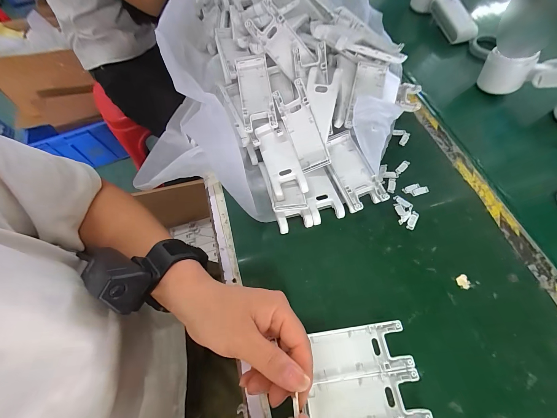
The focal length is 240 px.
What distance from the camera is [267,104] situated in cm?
29.1

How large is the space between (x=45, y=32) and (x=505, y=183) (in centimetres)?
174.0

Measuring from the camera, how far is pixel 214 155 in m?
0.232

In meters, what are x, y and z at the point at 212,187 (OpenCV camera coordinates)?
(-0.086, -0.028, 0.315)

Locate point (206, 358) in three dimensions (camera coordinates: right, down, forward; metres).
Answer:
(-0.093, 0.192, 0.312)

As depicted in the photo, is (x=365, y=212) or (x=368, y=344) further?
(x=365, y=212)

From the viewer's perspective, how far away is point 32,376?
0.142m

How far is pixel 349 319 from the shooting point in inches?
9.33

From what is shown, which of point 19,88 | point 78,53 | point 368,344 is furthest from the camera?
point 19,88

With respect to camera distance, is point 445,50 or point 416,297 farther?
point 445,50

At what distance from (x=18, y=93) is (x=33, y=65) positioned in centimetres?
14.0

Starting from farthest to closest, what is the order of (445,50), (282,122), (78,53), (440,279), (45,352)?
(78,53) → (445,50) → (282,122) → (440,279) → (45,352)

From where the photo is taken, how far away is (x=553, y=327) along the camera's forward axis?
23.3 centimetres

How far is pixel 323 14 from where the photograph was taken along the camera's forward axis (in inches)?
14.73

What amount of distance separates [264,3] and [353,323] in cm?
36.1

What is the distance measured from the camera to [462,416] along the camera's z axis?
20.9cm

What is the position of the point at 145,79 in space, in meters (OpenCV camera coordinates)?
(-0.388, -0.377, 0.706)

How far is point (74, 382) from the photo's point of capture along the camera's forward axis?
0.155 m

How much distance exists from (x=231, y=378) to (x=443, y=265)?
0.929 ft

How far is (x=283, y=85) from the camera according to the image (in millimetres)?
322

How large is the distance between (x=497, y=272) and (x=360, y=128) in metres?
0.213

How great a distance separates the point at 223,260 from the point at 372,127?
8.85 inches

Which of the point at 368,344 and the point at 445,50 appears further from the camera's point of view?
the point at 445,50
